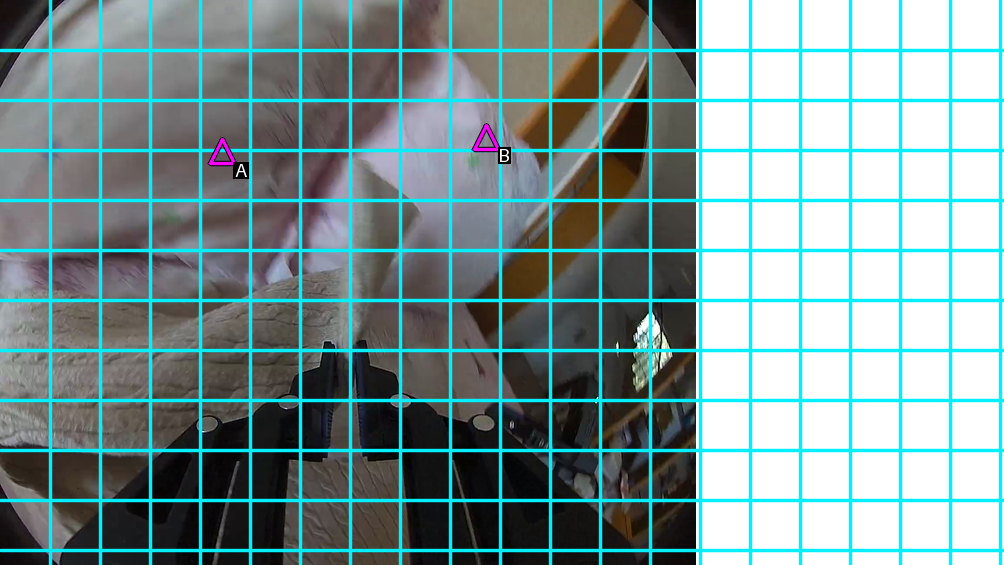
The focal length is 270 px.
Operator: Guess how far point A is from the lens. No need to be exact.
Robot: 0.15 m
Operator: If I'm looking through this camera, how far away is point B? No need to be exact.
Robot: 0.24 m
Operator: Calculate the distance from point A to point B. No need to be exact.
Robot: 0.26 m
